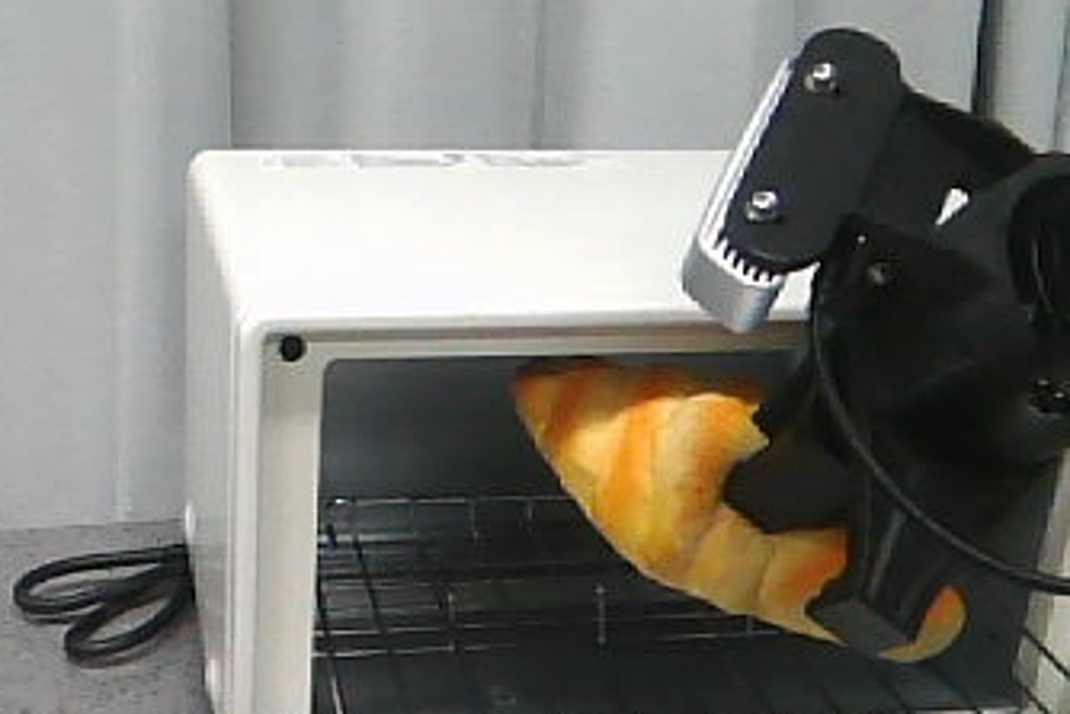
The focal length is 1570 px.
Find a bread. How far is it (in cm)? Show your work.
Location: (642, 440)
Edge pixels: (650, 579), (711, 390)
Size in pixels = √((711 - 650)² + (579 - 390)²) = 199 px
Real size ≈ 5.9 cm
Depth = focal length · real size / size in pixels = 1570 · 5.9 / 199 = 46.5 cm
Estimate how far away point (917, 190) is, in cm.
35.8
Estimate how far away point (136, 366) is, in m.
0.735
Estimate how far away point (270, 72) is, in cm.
73.6
